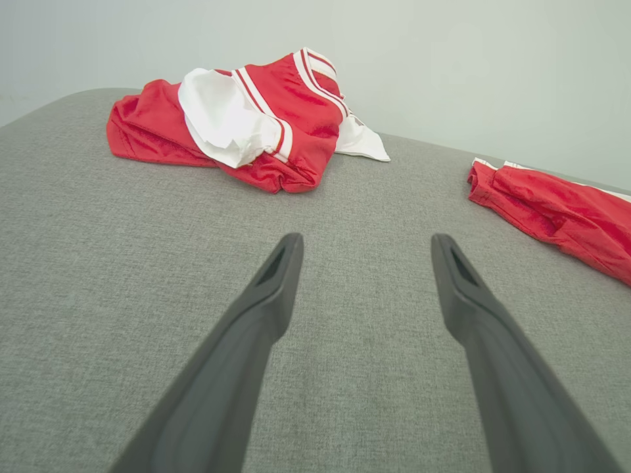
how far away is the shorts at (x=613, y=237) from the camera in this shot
27.5 cm
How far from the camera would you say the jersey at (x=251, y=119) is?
28.0 cm
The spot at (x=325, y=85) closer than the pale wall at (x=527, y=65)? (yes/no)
yes
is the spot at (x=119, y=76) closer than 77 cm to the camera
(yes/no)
yes
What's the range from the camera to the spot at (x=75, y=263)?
21.7 cm
